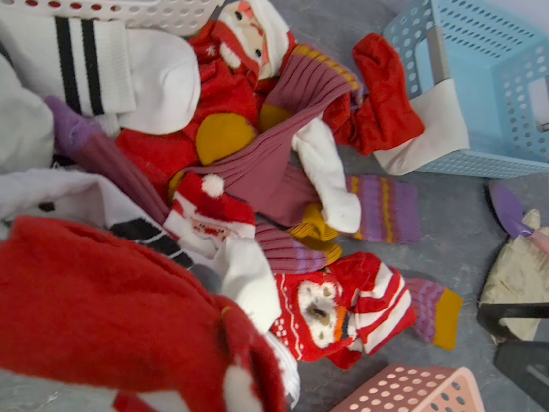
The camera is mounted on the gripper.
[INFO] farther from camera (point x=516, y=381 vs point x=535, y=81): point x=535, y=81
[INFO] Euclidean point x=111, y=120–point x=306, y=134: 183 mm
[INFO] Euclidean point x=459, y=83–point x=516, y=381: 508 mm
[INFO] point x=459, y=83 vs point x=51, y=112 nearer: point x=51, y=112
